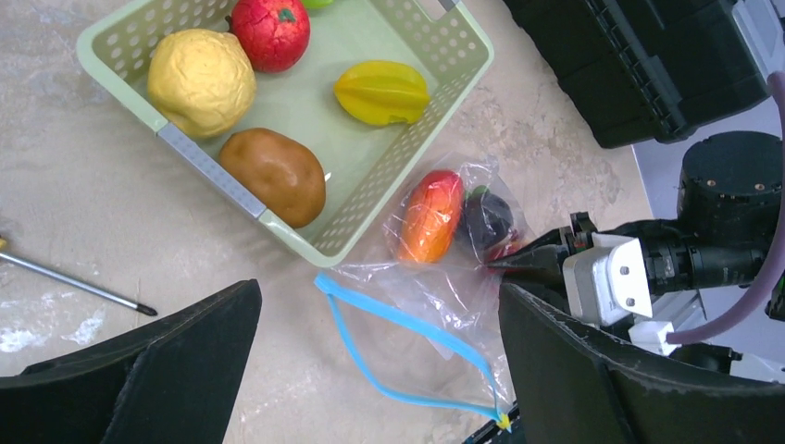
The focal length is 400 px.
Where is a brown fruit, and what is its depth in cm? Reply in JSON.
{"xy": [270, 164], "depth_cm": 30.4}
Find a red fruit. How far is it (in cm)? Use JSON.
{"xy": [268, 22], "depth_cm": 31.8}
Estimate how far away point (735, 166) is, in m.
0.244
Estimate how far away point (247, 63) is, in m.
0.301
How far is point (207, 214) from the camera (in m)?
0.328
